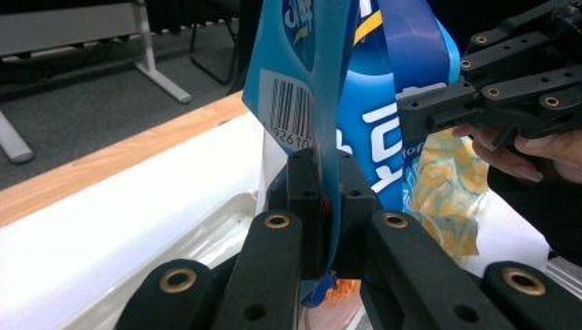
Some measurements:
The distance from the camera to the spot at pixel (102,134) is one hundred thirty-five centimetres.
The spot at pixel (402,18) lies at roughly fifteen centimetres from the camera.
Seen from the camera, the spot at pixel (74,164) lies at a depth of forty-two centimetres.
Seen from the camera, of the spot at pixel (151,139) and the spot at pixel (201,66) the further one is the spot at pixel (201,66).
